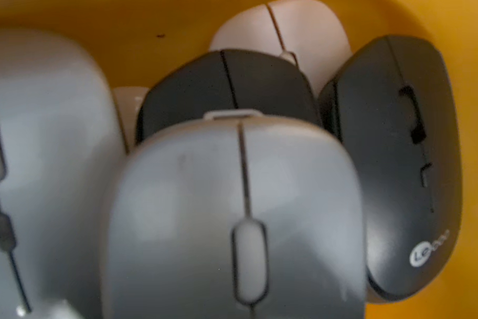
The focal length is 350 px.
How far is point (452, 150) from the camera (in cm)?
12.0
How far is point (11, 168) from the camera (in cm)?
7.4
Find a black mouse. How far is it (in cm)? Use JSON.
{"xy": [389, 114], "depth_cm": 10.6}
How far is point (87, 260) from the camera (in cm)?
8.1
